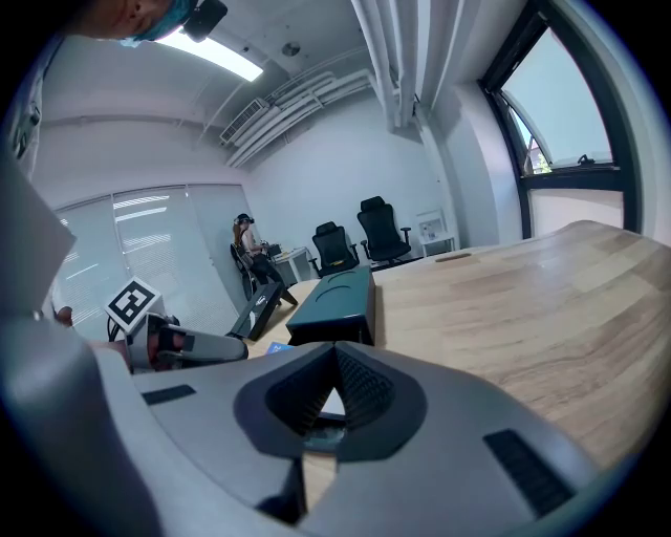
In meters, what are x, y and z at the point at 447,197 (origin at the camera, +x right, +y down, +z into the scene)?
(1.262, -0.764, 1.494)

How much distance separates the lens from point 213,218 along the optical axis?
215.3 cm

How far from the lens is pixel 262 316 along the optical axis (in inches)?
16.31

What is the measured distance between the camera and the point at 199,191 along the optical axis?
1.944 m

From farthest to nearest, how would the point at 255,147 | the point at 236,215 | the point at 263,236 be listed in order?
the point at 263,236 > the point at 236,215 > the point at 255,147

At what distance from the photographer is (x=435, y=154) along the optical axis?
136.2cm

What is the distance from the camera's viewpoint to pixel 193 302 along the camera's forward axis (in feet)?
5.593

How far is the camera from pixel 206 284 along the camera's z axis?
191.8cm

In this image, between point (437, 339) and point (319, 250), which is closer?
point (437, 339)

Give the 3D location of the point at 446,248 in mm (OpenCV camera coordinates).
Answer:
(1630, -253, 2052)

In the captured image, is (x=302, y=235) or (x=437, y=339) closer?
(x=437, y=339)

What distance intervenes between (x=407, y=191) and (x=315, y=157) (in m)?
1.549

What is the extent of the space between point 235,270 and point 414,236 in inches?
113.87

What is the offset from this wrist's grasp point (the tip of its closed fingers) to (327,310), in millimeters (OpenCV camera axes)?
(-7, 29, 169)

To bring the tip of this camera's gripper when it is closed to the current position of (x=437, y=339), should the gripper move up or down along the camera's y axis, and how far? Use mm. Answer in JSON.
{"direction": "down", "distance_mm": 62}

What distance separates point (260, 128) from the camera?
1.900 m

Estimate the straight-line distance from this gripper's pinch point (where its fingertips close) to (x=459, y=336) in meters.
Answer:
0.222

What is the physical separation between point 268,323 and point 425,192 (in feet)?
7.884

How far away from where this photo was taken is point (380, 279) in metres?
0.503

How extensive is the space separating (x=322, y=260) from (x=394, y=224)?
119.0 centimetres

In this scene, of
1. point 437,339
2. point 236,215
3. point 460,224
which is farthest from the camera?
point 236,215

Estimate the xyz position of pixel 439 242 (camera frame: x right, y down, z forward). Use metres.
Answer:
(1.530, -0.329, 2.068)

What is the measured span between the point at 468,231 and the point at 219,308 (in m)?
3.604

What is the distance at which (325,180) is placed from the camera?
235.1cm

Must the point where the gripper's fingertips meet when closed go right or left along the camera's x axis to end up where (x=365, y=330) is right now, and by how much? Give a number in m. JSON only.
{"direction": "right", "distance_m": 0.054}

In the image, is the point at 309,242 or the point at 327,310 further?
the point at 309,242

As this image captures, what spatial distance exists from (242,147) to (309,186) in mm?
1371
